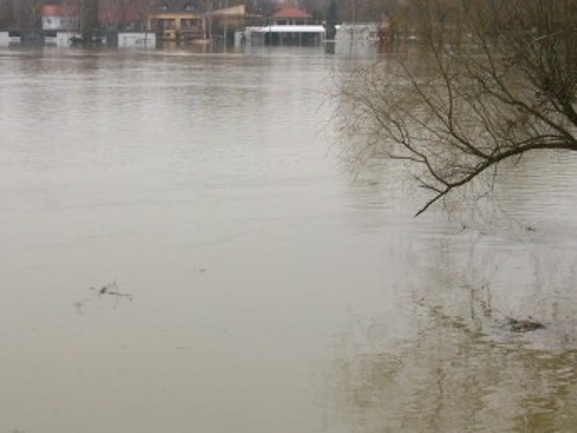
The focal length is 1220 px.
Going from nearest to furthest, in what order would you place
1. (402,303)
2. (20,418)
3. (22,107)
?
(20,418)
(402,303)
(22,107)

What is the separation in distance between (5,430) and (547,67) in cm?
881

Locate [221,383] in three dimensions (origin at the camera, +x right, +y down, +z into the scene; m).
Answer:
(-0.61, 1.54, 11.17)

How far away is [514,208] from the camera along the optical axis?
21348 mm

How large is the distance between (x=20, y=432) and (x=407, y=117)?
414 inches

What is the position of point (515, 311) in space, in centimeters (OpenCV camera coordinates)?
(260, 110, 1435)

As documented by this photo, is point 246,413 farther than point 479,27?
No

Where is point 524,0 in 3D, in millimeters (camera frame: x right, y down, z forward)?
(2963, -2725, 15897)

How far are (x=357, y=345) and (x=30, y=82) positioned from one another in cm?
4260

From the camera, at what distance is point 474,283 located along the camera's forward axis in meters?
15.8

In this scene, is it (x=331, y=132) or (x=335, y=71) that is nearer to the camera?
(x=331, y=132)

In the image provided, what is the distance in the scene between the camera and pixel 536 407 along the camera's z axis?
10843 millimetres

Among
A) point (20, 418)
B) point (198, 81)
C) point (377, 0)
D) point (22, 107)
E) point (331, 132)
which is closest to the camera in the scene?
point (20, 418)

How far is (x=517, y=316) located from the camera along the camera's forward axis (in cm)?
1413

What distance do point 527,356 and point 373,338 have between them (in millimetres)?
1607

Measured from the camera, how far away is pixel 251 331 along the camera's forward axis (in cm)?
1301

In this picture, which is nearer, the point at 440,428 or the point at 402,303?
the point at 440,428

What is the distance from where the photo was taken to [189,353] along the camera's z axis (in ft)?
39.7

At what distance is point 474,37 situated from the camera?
16.8 metres

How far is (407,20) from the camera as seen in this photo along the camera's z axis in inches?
689

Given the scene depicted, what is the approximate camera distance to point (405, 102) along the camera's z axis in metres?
17.4

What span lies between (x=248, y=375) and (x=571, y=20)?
6.92 meters

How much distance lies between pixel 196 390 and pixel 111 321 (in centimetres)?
247
